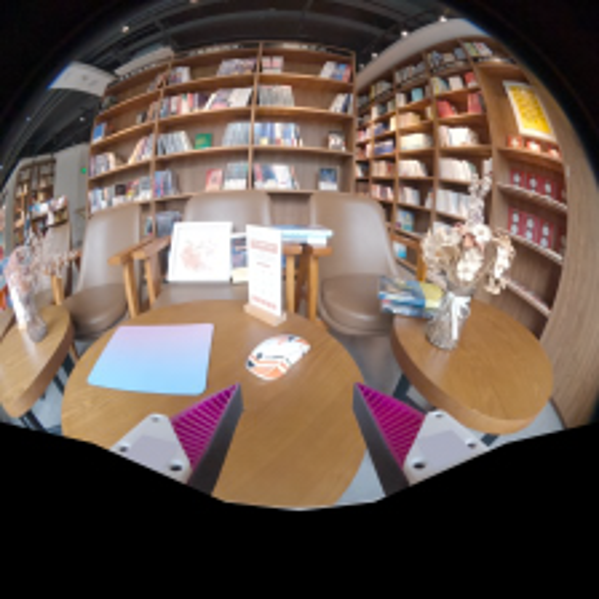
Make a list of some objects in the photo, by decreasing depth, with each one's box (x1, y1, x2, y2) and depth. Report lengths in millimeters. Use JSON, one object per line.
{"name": "framed picture", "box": [318, 166, 340, 190], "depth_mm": 1867}
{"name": "book", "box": [206, 168, 222, 190], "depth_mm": 1804}
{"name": "book", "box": [195, 134, 211, 150], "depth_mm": 1567}
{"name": "brown leather chair", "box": [310, 193, 412, 337], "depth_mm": 1106}
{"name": "brown leather chair", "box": [134, 190, 270, 308], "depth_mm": 1052}
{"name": "framed picture", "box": [168, 222, 233, 281], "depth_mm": 973}
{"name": "book", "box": [377, 275, 444, 308], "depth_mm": 620}
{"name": "white sign stand", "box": [243, 225, 286, 326], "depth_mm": 480}
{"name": "glass vase", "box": [425, 283, 476, 350], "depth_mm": 437}

